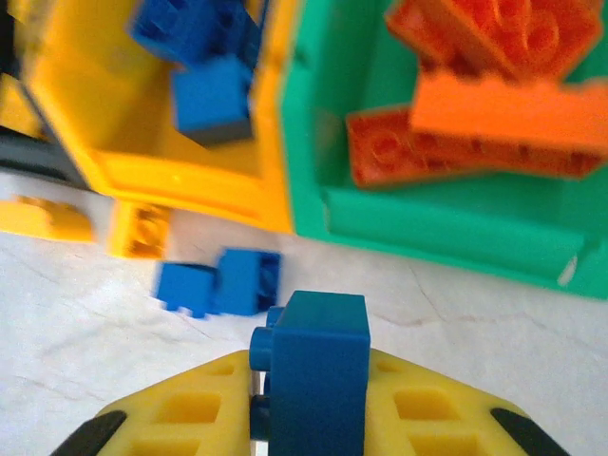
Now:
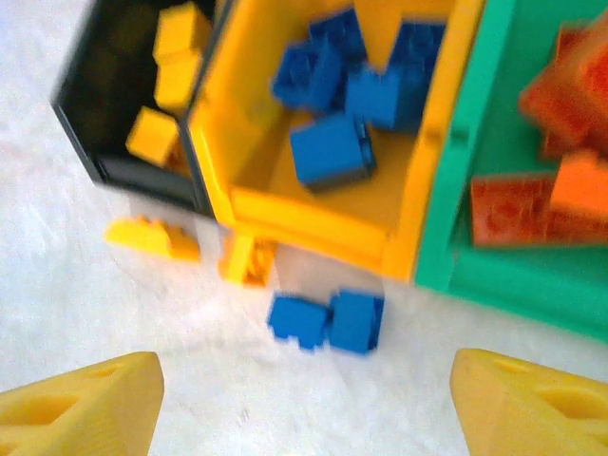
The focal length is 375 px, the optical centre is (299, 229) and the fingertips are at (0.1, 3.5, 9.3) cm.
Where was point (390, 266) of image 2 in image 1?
[270, 218]
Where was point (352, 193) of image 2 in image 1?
[239, 147]
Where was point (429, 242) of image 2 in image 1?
[296, 183]
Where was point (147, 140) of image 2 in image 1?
[13, 110]
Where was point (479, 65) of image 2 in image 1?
out of view
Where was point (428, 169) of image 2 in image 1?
[274, 98]
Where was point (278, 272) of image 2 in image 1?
[176, 240]
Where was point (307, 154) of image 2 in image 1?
[183, 106]
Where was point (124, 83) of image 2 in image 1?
out of view
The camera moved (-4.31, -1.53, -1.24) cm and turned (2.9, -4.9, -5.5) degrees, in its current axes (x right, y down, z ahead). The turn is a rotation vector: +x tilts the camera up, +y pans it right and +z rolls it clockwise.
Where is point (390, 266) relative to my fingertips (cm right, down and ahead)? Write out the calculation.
In image 1: (270, 218)
Lens distortion: small
With the camera's turn undone = (270, 218) rotated by (-2.9, 4.9, 5.5) degrees = (302, 236)
Shift in x = 302 - 390 = -88 px
Pixels from centre = 302 - 299 = 3 px
Depth = (focal length * move right - pixels from centre * move ahead) / shift = (375 * (-4.31) - 3 * (-1.24)) / (-88) = (-1616.25 - (-3.72)) / (-88) = -1612.53 / (-88) = 18.3 cm
Right of the camera = (x - centre x) * depth / focal length = (390 - 299) * 18.3 / 375 = 4.4 cm
Down from the camera = (y - centre y) * depth / focal length = (266 - 229) * 18.3 / 375 = 1.8 cm
Offset = (right, down, depth) - fingertips = (4.4, 1.8, 18.3) - (0.1, 3.5, 9.3) = (4.3, -1.7, 9.0) cm
Is that point where the fingertips would close? no
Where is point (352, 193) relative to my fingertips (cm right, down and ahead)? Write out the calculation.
In image 1: (239, 147)
Lens distortion: small
With the camera's turn undone = (239, 147) rotated by (-2.9, 4.9, 5.5) degrees = (279, 164)
Shift in x = 279 - 352 = -73 px
Pixels from centre = 279 - 299 = -20 px
Depth = (focal length * move right - pixels from centre * move ahead) / shift = (375 * (-4.31) - (-20) * (-1.24)) / (-73) = (-1616.25 - 24.8) / (-73) = -1641.05 / (-73) = 22.5 cm
Right of the camera = (x - centre x) * depth / focal length = (352 - 299) * 22.5 / 375 = 3.2 cm
Down from the camera = (y - centre y) * depth / focal length = (193 - 229) * 22.5 / 375 = -2.2 cm
Offset = (right, down, depth) - fingertips = (3.2, -2.2, 22.5) - (0.1, 3.5, 9.3) = (3.1, -5.7, 13.2) cm
Is that point where the fingertips would close? no
